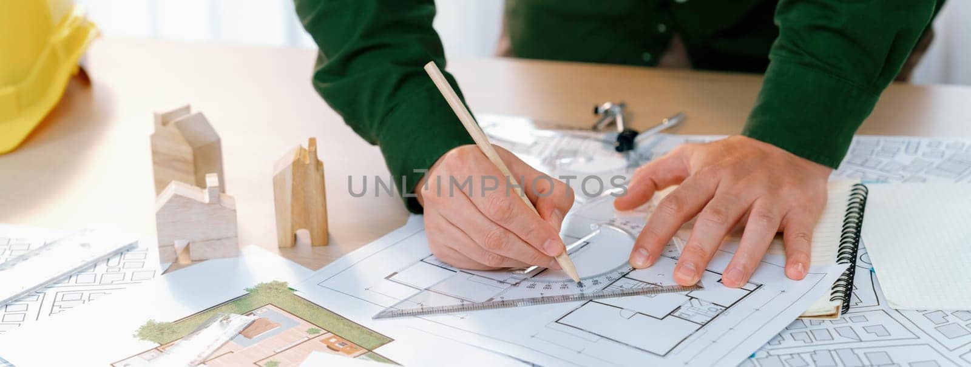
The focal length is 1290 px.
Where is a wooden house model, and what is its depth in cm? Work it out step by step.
Pixel: (300, 196)
Endpoints: (295, 242), (299, 145)
Size in pixels = sqrt((299 - 295)^2 + (242 - 145)^2) = 97 px
Real size: about 7.1 cm
Distance from the camera = focal length * real size / size in pixels = 1290 * 7.1 / 97 = 94.4 cm
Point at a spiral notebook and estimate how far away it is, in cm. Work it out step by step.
Pixel: (835, 245)
Endpoints: (823, 318), (847, 181)
Size in pixels = sqrt((847 - 823)^2 + (318 - 181)^2) = 139 px
Real size: about 10.3 cm
Distance from the camera = focal length * real size / size in pixels = 1290 * 10.3 / 139 = 95.6 cm
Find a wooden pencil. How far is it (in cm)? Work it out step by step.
Pixel: (488, 148)
Endpoints: (428, 63), (578, 281)
Size in pixels = sqrt((578 - 428)^2 + (281 - 63)^2) = 265 px
Real size: about 18.2 cm
Distance from the camera = focal length * real size / size in pixels = 1290 * 18.2 / 265 = 88.6 cm
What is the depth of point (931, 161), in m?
1.107
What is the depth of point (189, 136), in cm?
99.5
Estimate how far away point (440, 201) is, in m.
0.911
